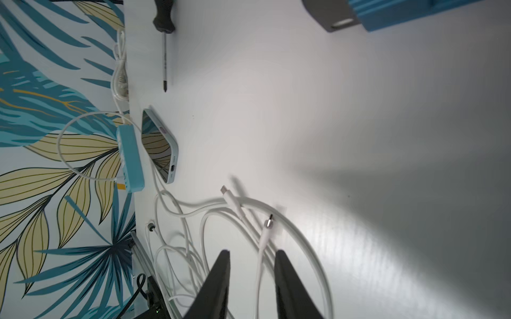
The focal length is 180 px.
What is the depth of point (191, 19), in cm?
22.1
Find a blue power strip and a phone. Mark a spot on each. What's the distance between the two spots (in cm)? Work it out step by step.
Blue power strip: pixel (128, 150), depth ≈ 43.9 cm
Phone: pixel (160, 144), depth ≈ 30.2 cm
Difference across the image ≈ 14.7 cm
Depth difference = 43.9 − 30.2 = 13.7 cm
Total distance = √(difference across the image² + depth difference²) = √(14.7² + 13.7²) = 20.1 cm
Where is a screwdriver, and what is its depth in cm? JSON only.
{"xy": [162, 21], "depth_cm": 24.1}
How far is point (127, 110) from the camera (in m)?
0.49
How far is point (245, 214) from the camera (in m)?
0.17
